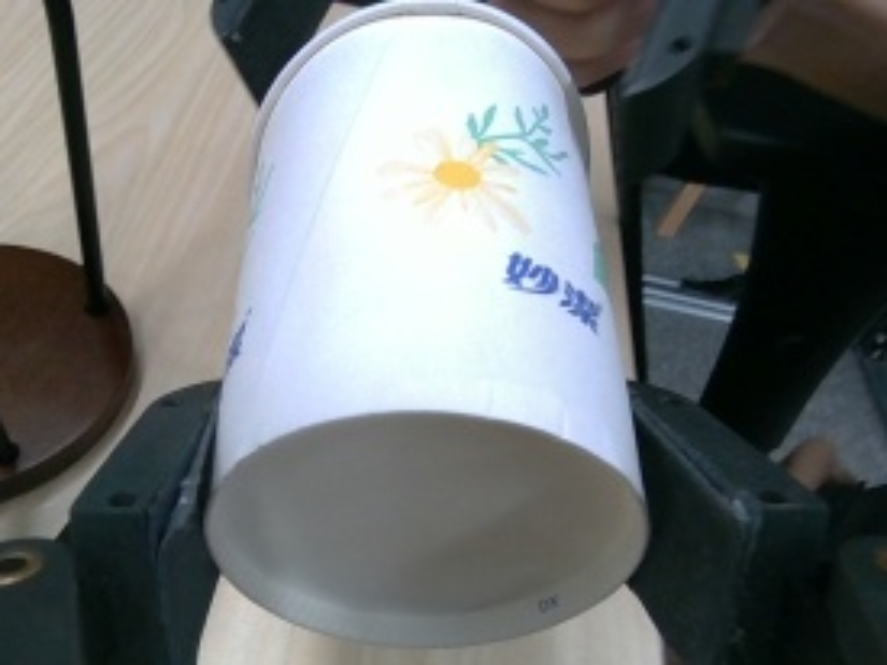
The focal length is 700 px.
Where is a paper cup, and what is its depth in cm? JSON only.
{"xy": [427, 521], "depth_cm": 7.6}
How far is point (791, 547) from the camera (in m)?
0.063
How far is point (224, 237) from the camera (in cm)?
29.6
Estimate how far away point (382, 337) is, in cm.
6.7
